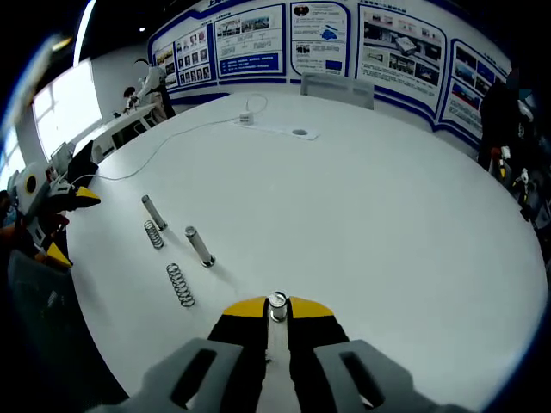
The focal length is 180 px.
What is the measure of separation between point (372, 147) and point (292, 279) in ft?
1.298

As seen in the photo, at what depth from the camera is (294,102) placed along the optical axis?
0.718 m

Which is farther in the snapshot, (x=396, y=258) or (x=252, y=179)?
(x=252, y=179)

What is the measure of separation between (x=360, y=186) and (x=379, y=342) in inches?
9.53

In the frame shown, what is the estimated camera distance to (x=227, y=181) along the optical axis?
0.972 feet

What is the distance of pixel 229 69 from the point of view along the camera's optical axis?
2007mm

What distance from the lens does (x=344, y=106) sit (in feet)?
2.394

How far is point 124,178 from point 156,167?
0.352 ft

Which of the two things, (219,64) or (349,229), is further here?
(219,64)

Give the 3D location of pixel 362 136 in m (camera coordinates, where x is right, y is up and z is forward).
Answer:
(0.242, 0.219, 0.449)

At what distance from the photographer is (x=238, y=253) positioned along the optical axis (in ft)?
0.663

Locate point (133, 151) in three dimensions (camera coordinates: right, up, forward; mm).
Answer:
(-504, 210, 451)

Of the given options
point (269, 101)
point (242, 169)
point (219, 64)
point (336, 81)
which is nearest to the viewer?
point (242, 169)

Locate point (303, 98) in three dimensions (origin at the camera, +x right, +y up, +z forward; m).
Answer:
(0.128, 0.591, 0.801)

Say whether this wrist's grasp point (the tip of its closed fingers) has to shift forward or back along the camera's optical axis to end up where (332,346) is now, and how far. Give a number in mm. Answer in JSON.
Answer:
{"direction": "back", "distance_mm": 74}

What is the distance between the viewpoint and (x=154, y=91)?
5.142 feet

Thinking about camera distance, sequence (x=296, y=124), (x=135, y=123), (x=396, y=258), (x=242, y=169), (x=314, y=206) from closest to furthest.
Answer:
(x=396, y=258) → (x=314, y=206) → (x=242, y=169) → (x=296, y=124) → (x=135, y=123)

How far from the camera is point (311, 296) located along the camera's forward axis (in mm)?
166

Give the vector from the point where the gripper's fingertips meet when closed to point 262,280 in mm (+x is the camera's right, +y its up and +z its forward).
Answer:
(-21, -9, 53)

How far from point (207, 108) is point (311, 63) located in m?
1.635

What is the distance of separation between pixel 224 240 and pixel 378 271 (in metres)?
0.188

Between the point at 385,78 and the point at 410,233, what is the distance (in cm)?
200.9

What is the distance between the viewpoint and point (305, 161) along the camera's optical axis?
13.30 inches

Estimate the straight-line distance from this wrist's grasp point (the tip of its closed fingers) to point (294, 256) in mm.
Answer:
76

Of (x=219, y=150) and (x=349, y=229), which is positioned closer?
(x=349, y=229)

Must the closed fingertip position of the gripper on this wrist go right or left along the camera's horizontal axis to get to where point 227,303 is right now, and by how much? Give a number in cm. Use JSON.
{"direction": "left", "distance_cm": 5.5}

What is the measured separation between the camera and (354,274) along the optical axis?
180mm
